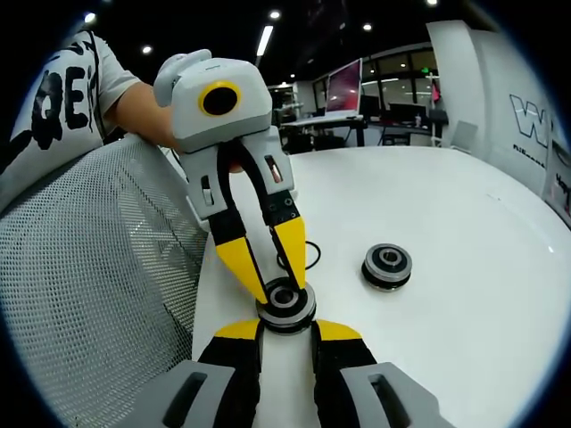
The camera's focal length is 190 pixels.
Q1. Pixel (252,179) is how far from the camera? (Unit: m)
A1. Maybe 0.148 meters.

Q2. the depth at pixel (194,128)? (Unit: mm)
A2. Looks like 104 millimeters.

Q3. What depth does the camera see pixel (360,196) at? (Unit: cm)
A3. About 27.4 centimeters.

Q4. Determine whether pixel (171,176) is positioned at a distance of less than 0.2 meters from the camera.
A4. No

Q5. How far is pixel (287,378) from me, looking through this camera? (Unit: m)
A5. Roughly 0.090 meters from the viewpoint.

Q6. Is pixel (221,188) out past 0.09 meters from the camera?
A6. Yes

